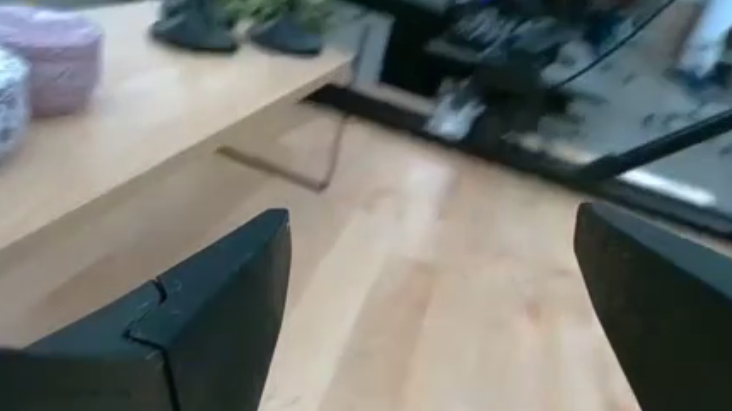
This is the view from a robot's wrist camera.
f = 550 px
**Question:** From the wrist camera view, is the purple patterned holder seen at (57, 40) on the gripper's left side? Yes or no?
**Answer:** Yes

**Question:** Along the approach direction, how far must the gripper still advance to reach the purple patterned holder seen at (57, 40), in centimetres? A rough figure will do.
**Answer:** Still 16 cm.

